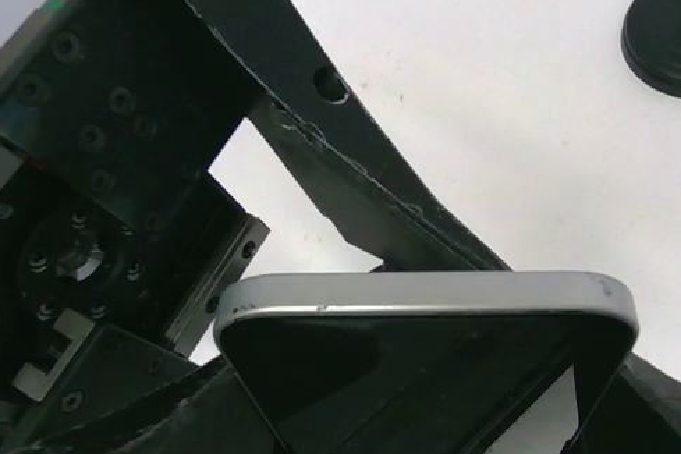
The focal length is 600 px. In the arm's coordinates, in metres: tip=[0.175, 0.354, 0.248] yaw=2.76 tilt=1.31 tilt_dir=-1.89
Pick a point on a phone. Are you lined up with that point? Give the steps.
Phone: at (401, 366)
Spot straight below the gripper: (516, 446)
Offset right in the picture ≈ 0.007 m (as if seen from straight overhead; perspective puts the point's pixel left of the landing spot)
Offset up in the picture ≈ -0.019 m (as if seen from straight overhead; perspective puts the point's pixel above the landing spot)
Picture right, in the arm's axes = (cos(yaw), sin(yaw)) = (cos(2.76), sin(2.76)) = (-0.928, 0.372)
Picture up, in the arm's axes = (-sin(yaw), cos(yaw)) = (-0.372, -0.928)
Move = offset right × picture right + offset up × picture up = 0.007 × (-0.928, 0.372) + (-0.019) × (-0.372, -0.928) = (0.001, 0.020) m
New position = tip + move = (0.175, 0.354) + (0.001, 0.020) = (0.176, 0.374) m
Distance to move = √(0.001² + 0.020²) = 0.02002 m
Lined up (within 0.02 m)? 0.02002 ≥ 0.02, so no
